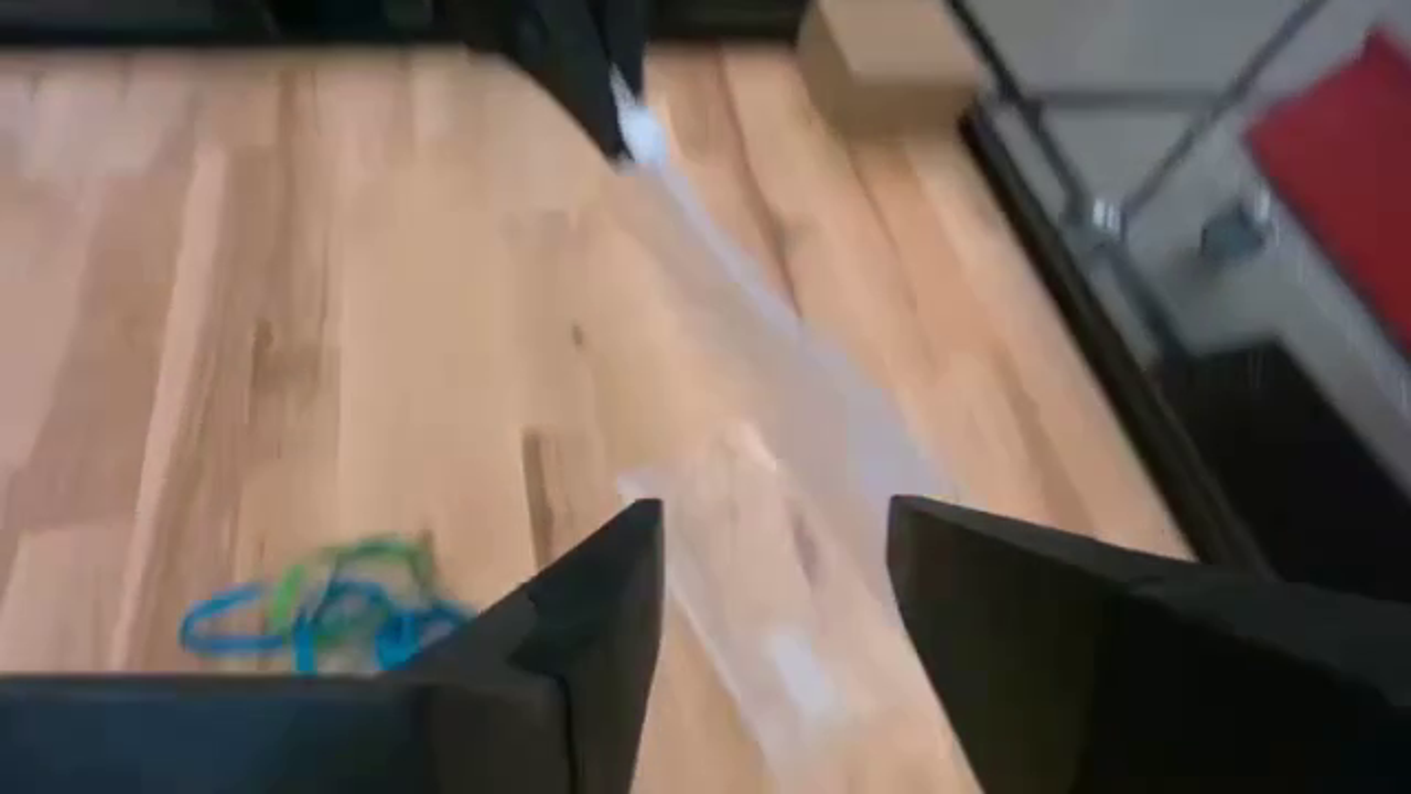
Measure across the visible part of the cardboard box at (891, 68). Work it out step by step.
True size ≈ 13.4 cm
Endpoints: (801, 68), (979, 68)
Size in pixels = 979 - 801 = 178 px
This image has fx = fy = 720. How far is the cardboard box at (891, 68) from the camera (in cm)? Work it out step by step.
Depth = focal length · true size / size in pixels = 720 · 13.4 / 178 = 54.2 cm
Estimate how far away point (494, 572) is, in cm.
34.1
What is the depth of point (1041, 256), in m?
0.499
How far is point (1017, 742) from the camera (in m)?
0.068
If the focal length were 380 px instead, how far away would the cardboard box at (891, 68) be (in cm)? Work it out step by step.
Depth = focal length · true size / size in pixels = 380 · 13.4 / 178 = 28.6 cm
